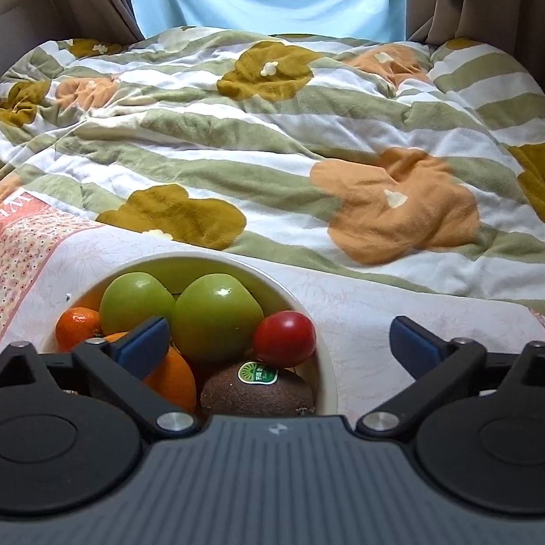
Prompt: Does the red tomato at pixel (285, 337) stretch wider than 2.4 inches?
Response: No

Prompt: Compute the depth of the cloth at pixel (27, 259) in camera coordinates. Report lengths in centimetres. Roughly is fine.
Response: About 30 centimetres

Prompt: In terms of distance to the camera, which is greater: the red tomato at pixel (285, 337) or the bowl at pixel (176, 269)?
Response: The bowl

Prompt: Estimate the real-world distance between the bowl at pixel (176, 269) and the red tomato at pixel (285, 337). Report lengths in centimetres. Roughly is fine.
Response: About 10 centimetres

